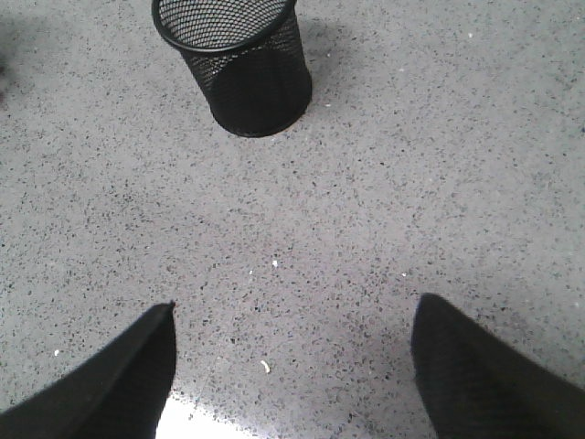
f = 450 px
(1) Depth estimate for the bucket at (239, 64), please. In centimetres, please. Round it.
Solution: 27
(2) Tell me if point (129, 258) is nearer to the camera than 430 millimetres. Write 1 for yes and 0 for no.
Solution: 1
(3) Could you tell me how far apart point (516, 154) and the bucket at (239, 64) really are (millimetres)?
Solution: 191
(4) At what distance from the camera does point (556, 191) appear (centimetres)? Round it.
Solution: 29
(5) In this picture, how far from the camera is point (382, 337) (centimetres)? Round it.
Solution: 27
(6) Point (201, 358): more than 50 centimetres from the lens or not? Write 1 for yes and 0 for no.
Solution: 0
